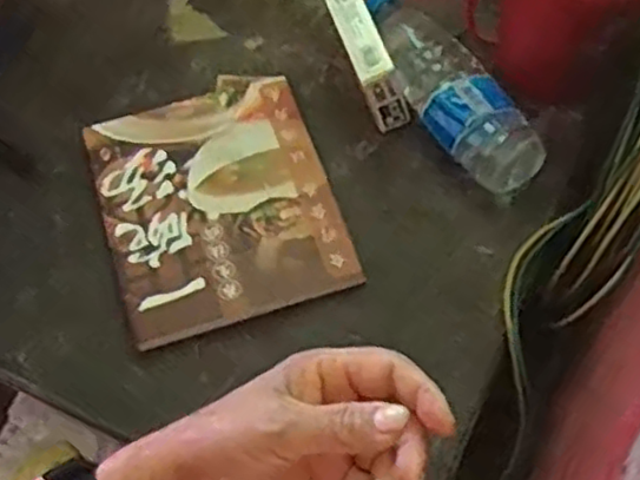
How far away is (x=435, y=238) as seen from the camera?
657 mm

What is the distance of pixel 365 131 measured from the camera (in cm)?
71.6

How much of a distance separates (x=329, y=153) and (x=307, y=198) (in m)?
0.055

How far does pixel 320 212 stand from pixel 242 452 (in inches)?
12.97

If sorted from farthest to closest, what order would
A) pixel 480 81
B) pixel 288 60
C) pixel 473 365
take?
1. pixel 288 60
2. pixel 480 81
3. pixel 473 365

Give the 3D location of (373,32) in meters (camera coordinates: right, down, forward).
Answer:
(0.043, -0.170, 0.660)

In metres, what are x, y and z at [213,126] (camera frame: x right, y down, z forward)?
(-0.093, -0.099, 0.700)

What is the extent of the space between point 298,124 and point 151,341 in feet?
0.769

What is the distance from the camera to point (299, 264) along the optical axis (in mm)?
635

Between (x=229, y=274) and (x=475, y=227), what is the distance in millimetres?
205

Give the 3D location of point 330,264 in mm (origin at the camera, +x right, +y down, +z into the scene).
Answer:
(8, 20, 636)

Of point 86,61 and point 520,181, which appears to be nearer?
point 520,181

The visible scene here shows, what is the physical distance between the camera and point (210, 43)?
77.1 centimetres

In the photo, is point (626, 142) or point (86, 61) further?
point (86, 61)

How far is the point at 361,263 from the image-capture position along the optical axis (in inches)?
25.39

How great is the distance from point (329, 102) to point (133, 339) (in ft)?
0.922

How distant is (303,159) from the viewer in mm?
688

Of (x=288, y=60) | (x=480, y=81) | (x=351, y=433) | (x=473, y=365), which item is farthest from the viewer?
(x=288, y=60)

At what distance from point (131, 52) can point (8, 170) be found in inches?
6.50

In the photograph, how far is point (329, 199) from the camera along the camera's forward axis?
2.193 ft

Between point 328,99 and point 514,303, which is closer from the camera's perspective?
point 514,303

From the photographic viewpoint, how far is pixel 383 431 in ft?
1.149

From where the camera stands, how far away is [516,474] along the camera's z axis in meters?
0.668
